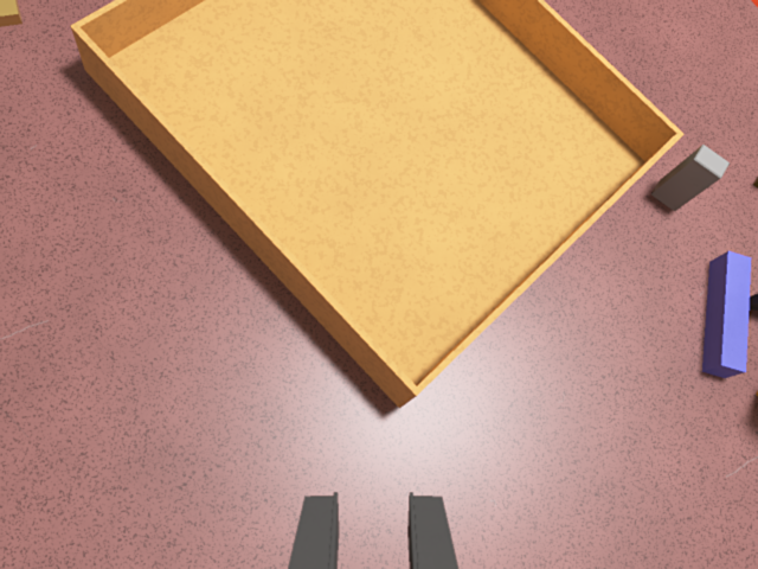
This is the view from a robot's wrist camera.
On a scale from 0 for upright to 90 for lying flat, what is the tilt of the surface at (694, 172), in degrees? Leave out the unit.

0

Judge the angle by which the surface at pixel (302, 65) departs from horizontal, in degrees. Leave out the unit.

0

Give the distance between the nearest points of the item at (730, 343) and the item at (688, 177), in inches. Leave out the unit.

1.7

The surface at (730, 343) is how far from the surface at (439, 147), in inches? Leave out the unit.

9.2

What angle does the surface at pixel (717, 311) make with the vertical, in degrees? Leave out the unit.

0

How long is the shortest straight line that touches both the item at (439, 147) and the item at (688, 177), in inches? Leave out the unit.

0.5

